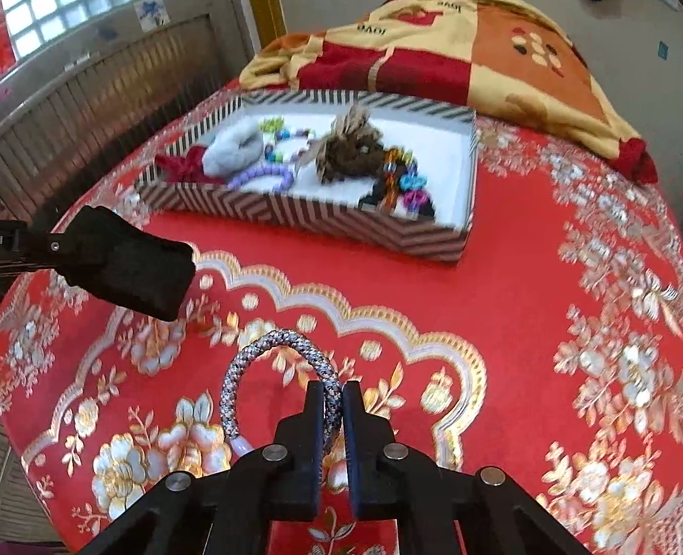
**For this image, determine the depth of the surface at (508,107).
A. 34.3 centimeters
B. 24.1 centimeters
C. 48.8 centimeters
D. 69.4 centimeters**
A.

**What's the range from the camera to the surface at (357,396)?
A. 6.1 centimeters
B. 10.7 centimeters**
B.

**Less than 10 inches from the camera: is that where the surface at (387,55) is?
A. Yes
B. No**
B.

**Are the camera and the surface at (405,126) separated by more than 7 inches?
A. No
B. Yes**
B.

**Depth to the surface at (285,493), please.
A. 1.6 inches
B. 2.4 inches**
B.

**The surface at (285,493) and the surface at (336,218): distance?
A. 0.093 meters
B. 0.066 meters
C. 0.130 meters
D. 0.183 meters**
D.

